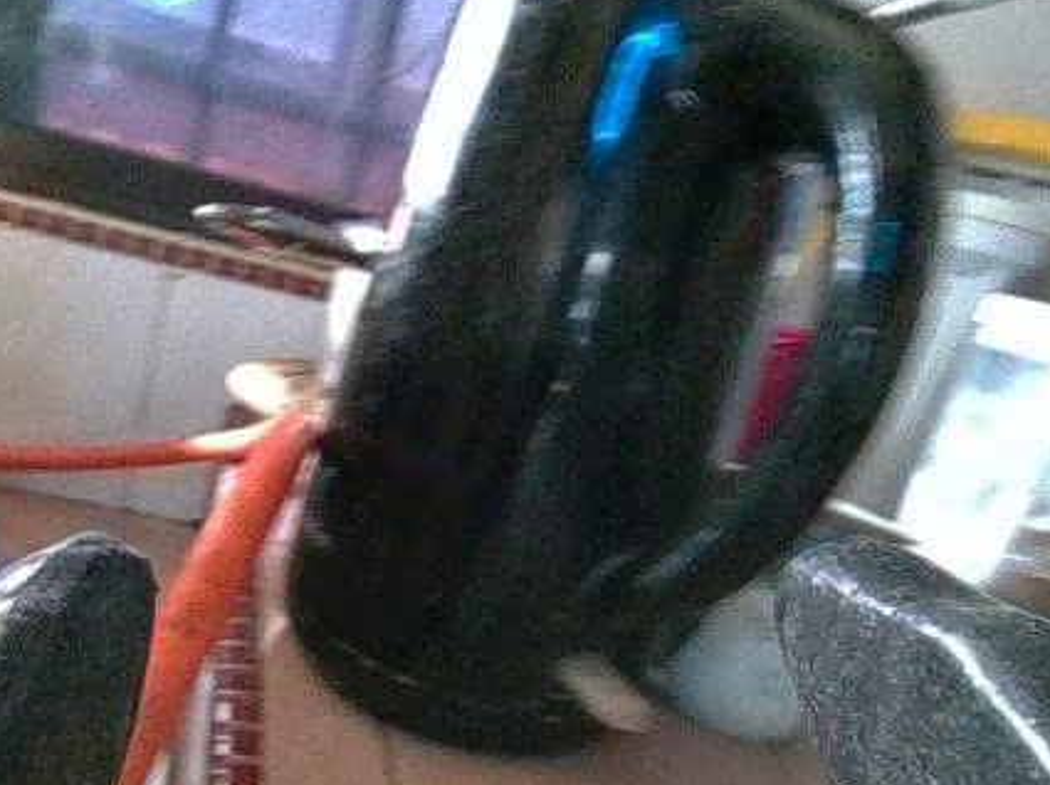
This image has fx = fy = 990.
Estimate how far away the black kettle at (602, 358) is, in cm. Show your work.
Physical span ~ 16.9 cm
Opposite edges: (371, 285), (861, 440)
Apparent span = sqrt((861 - 371)**2 + (440 - 285)**2) = 514 px
Distance from the camera = focal length * physical span / apparent span = 990 * 16.9 / 514 = 32.6 cm
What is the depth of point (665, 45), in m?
0.292
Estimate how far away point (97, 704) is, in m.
0.084
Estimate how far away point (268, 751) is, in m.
0.319
